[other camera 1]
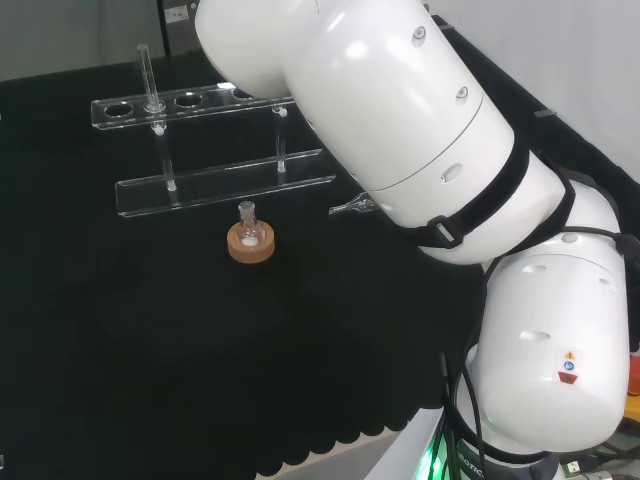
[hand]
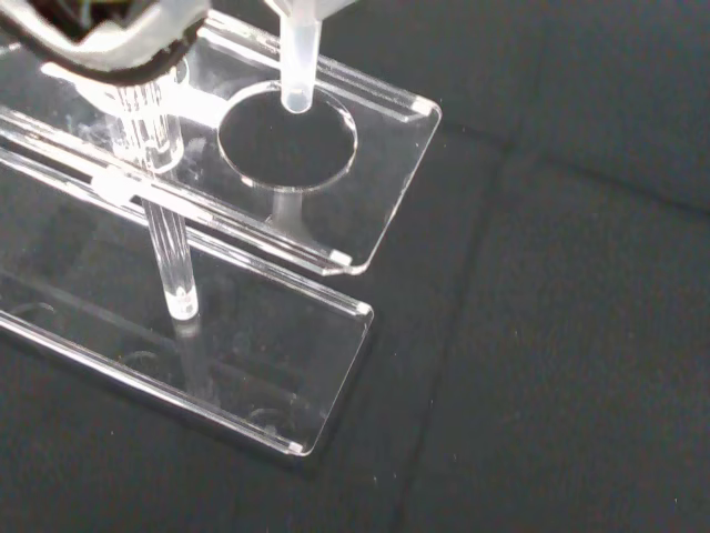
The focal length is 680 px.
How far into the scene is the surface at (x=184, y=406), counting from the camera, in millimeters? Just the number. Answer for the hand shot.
365

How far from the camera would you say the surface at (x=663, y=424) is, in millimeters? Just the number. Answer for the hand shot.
399

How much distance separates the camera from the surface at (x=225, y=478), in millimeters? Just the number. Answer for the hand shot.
350

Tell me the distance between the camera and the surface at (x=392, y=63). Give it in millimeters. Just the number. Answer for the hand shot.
513

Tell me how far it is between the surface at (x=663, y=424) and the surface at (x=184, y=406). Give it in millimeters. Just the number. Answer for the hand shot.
274

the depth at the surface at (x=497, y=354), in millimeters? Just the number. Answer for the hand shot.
406

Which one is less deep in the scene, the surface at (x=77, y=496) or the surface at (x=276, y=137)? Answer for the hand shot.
surface at (x=276, y=137)

